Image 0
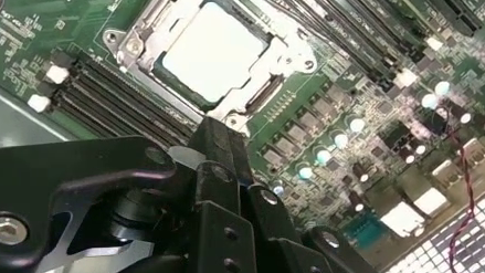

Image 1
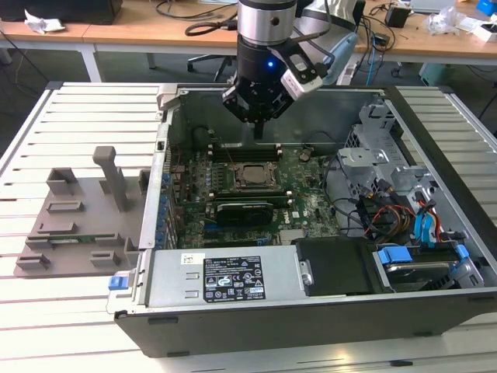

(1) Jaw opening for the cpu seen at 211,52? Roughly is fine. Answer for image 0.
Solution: 4 cm
